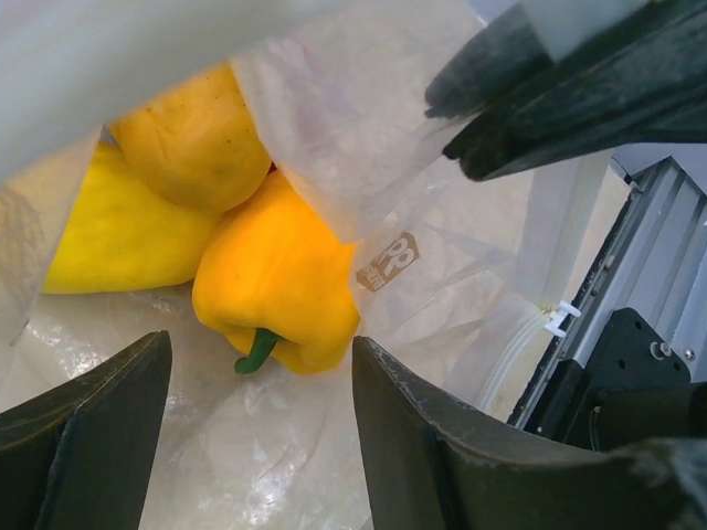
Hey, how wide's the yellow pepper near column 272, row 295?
Around 70 mm

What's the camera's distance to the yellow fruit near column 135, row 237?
Around 187 mm

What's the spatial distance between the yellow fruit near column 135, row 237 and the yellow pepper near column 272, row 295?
Around 60 mm

